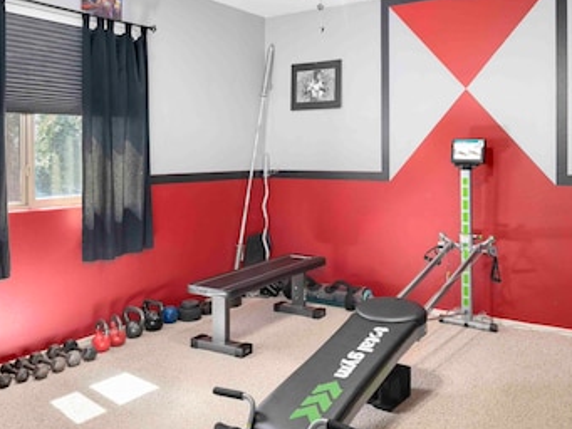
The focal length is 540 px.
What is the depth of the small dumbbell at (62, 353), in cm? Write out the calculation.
Edges: (48, 358), (81, 350)
Physical size: about 20.7 cm
Size in pixels = sqrt((81 - 48)^2 + (358 - 350)^2) = 34 px
Depth = focal length * physical size / size in pixels = 540 * 20.7 / 34 = 328.8 cm
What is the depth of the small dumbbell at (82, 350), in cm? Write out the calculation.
Edges: (64, 349), (96, 351)
Physical size: about 20.4 cm
Size in pixels = sqrt((96 - 64)^2 + (351 - 349)^2) = 32 px
Depth = focal length * physical size / size in pixels = 540 * 20.4 / 32 = 344.2 cm
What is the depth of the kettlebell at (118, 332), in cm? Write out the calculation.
Edges: (113, 314), (120, 346)
Physical size: about 21.9 cm
Size in pixels = sqrt((120 - 113)^2 + (346 - 314)^2) = 33 px
Depth = focal length * physical size / size in pixels = 540 * 21.9 / 33 = 358.4 cm
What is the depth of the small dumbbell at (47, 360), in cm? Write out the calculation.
Edges: (28, 362), (67, 359)
Physical size: about 23.4 cm
Size in pixels = sqrt((67 - 28)^2 + (362 - 359)^2) = 39 px
Depth = focal length * physical size / size in pixels = 540 * 23.4 / 39 = 324.0 cm
